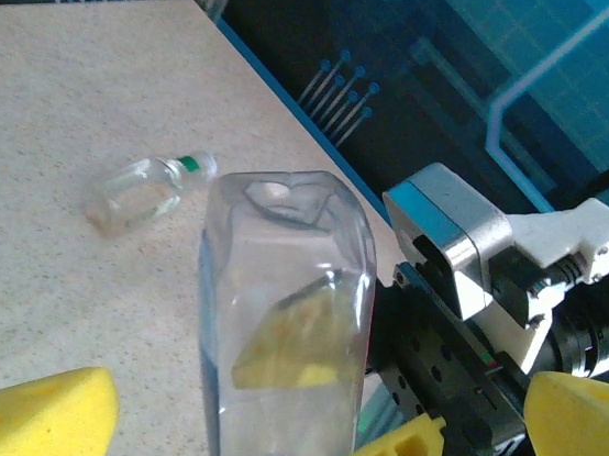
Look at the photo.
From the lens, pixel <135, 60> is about 64.0 cm away.
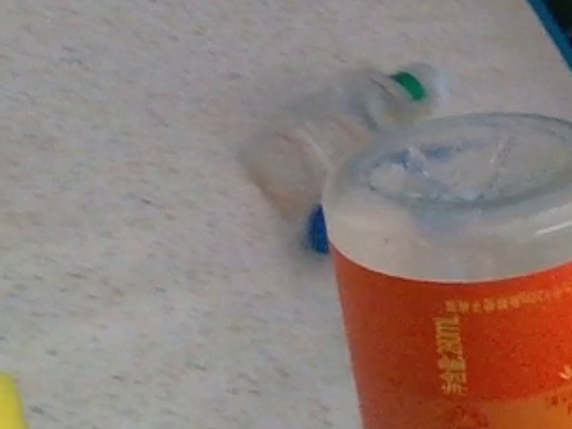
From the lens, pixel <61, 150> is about 40.8 cm away.
